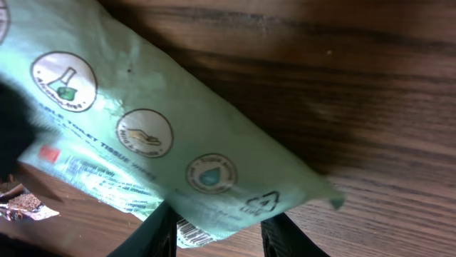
Which vertical direction in the frame gets the barcode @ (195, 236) over to the green packet?
A: up B: down
Answer: A
Does the gripper move away from the green packet when it travels right?
A: No B: Yes
Answer: B
So in this frame, is the barcode off to the left or the right of the gripper?
A: right B: left
Answer: B
